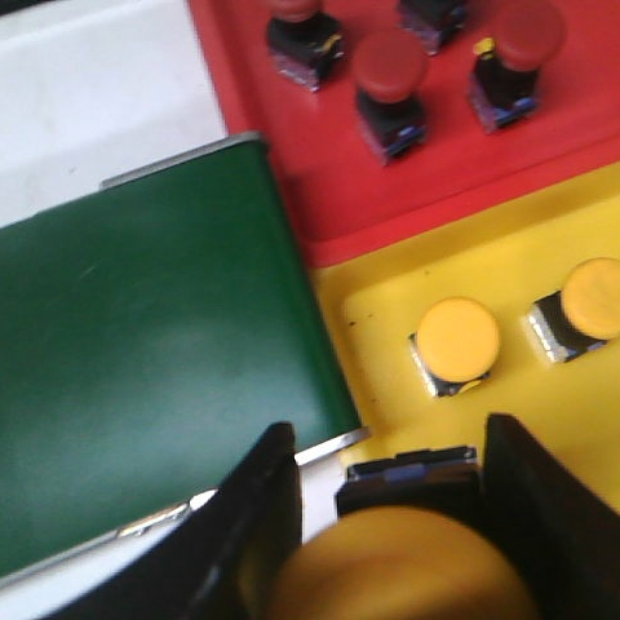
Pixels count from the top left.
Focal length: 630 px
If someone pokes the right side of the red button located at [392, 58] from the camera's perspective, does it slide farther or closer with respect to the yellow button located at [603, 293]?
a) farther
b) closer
a) farther
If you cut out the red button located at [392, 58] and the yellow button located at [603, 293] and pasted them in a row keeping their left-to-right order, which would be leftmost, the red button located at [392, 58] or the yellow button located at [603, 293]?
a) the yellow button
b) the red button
b) the red button
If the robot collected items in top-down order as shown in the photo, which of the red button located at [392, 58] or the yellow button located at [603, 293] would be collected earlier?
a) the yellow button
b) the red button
b) the red button
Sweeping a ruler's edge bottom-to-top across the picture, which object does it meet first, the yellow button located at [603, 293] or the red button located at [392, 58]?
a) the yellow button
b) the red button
a) the yellow button
